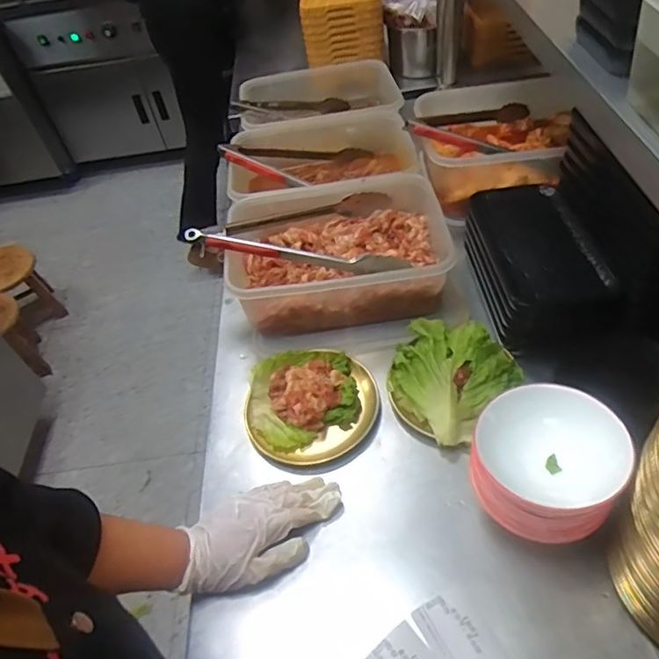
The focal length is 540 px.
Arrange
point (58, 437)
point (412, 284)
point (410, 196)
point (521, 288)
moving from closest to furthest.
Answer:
point (521, 288) < point (412, 284) < point (410, 196) < point (58, 437)

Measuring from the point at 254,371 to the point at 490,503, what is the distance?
34.6cm

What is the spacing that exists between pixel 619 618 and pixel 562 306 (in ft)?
1.05

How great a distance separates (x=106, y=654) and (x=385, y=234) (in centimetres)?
64.6

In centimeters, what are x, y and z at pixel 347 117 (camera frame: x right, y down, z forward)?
(3.4, -39.7, 99.5)

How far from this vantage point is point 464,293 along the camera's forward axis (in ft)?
2.53

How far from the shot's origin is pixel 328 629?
0.52 m

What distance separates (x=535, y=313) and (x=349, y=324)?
25.3 cm

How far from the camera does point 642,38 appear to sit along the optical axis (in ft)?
1.46

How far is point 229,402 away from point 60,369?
1.41 meters

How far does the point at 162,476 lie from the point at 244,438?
0.99 metres

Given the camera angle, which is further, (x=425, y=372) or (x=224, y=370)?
(x=224, y=370)

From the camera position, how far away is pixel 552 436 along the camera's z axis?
0.52 m

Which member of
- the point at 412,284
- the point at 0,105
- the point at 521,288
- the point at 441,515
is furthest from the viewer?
the point at 0,105

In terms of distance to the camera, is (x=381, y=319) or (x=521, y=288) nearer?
(x=521, y=288)

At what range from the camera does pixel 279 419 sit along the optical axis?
2.221ft

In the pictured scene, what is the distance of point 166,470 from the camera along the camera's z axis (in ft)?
5.15

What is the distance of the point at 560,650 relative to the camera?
1.577ft

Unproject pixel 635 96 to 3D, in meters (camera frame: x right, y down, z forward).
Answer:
(0.282, -0.214, 0.476)

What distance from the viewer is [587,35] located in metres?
0.56

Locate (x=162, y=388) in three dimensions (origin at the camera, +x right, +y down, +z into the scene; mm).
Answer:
(-541, 192, 1793)

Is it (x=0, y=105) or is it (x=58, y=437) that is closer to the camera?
(x=58, y=437)

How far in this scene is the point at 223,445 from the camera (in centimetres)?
67.3
